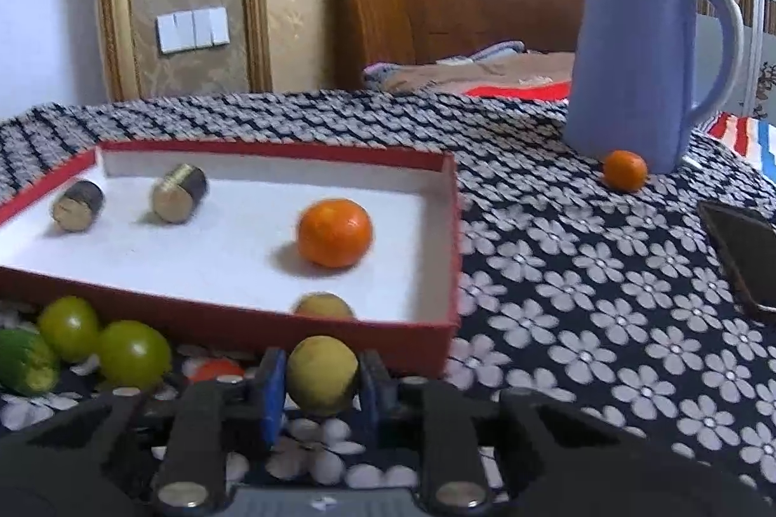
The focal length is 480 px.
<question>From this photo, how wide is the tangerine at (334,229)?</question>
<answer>About 4.3 centimeters.</answer>
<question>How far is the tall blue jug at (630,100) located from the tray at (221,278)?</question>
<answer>About 43.1 centimeters.</answer>
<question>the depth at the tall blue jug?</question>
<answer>About 39.8 centimeters.</answer>
